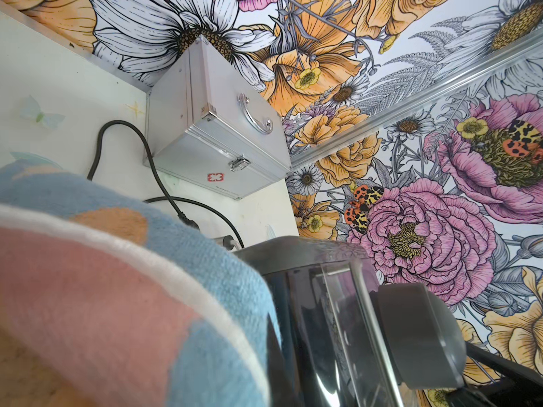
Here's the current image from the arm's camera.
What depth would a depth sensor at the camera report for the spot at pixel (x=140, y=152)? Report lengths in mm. 371 millimeters
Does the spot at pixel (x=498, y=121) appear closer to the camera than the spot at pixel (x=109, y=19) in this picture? no
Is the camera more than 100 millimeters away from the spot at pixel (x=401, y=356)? yes
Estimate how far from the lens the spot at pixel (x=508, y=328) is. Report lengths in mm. 599 millimeters
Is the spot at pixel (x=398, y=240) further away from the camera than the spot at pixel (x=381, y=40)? yes
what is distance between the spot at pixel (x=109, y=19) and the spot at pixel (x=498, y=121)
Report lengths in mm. 918 millimeters
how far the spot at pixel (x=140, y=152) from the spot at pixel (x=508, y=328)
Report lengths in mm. 887 millimeters
